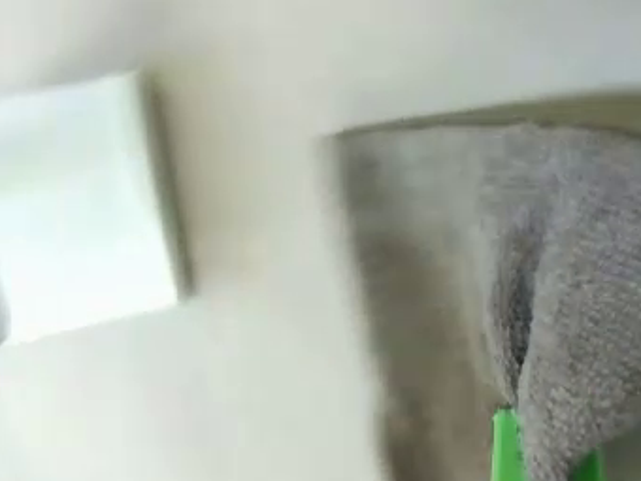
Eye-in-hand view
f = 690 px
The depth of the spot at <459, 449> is 22cm.
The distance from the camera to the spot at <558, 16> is 17cm.
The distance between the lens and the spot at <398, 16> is 20cm.
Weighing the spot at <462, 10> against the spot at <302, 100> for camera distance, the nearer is the spot at <462, 10>.
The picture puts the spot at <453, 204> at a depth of 20cm.
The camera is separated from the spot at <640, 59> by 16cm.
